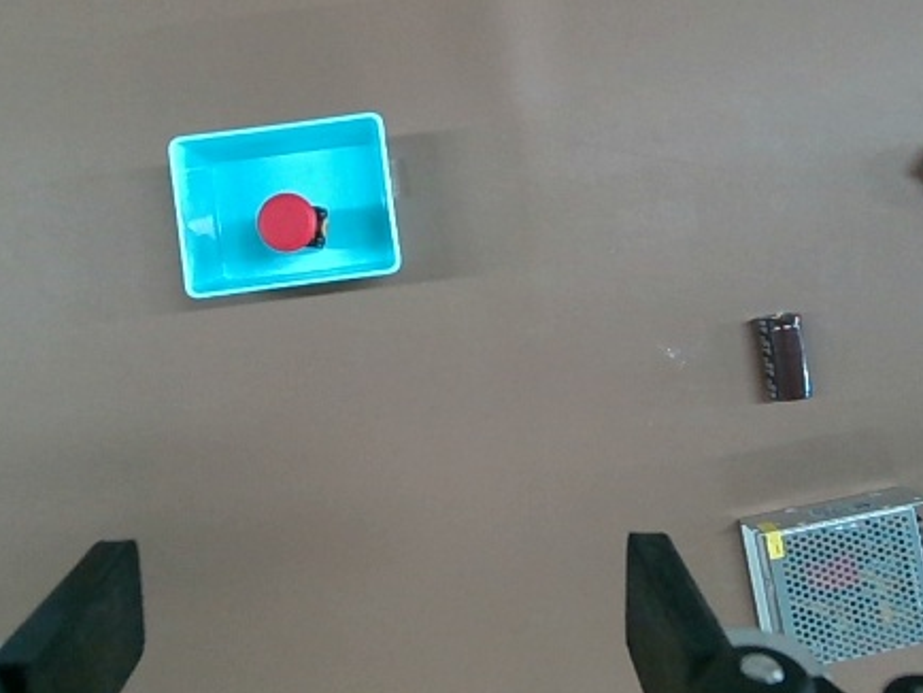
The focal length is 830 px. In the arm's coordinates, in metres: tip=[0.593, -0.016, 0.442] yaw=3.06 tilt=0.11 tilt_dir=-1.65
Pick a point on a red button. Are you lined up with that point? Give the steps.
Red button: pixel (290, 224)
Going straight down, the gripper lands at: (429, 343)
Offset right in the picture ≈ -0.086 m
Offset up in the picture ≈ 0.087 m
Picture right, in the arm's axes = (cos(yaw), sin(yaw)) = (cos(3.06), sin(3.06)) = (-0.997, 0.082)
Picture up, in the arm's axes = (-sin(yaw), cos(yaw)) = (-0.082, -0.997)
Move = offset right · picture right + offset up · picture up = -0.086 · (-0.997, 0.082) + 0.087 · (-0.082, -0.997) = (0.079, -0.094) m
New position = tip + move = (0.593, -0.016) + (0.079, -0.094) = (0.672, -0.110) m
Length of the move = √(0.079² + (-0.094)²) = 0.123 m
Lined up (within 0.02 m)? 0.123 ≥ 0.02, so no
